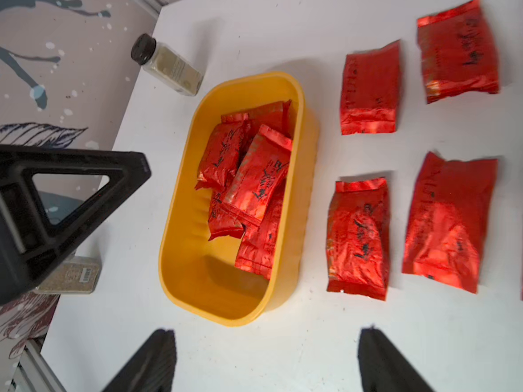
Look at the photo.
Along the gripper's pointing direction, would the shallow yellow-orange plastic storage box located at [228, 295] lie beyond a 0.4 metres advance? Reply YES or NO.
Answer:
NO.
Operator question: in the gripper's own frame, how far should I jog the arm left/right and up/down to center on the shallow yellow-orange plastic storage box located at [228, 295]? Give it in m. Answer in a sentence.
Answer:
Shift 0.042 metres left and 0.180 metres down.
